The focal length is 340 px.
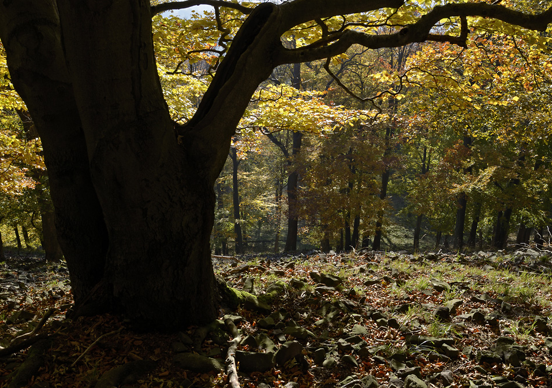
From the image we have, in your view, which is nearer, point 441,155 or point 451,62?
point 451,62

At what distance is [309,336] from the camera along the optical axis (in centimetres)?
336

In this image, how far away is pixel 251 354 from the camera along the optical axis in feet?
9.49

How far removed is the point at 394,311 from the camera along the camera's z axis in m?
3.86

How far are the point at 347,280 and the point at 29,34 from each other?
451 centimetres

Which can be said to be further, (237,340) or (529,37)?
(529,37)

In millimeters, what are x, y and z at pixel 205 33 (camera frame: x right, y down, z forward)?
(-1126, -2557, 5466)

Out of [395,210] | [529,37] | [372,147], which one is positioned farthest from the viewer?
[395,210]

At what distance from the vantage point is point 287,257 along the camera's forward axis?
9.10 meters

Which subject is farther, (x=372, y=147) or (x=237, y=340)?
(x=372, y=147)

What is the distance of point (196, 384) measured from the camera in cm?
262

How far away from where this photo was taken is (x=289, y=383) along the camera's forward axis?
8.89ft

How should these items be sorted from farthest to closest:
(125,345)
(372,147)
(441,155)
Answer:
1. (441,155)
2. (372,147)
3. (125,345)

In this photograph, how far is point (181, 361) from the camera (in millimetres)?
2761

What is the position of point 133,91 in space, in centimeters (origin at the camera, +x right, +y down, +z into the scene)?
(-112, -80, 269)

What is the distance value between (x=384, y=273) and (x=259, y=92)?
4.27 metres

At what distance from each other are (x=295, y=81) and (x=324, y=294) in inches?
596

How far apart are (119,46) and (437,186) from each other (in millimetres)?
16844

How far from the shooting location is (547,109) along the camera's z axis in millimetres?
8082

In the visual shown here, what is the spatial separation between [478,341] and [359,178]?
11.8 m

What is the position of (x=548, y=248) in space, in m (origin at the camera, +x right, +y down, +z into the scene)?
(6.01, 1.21, 7.59)

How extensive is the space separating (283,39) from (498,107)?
1095 centimetres

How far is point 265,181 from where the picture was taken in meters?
25.1
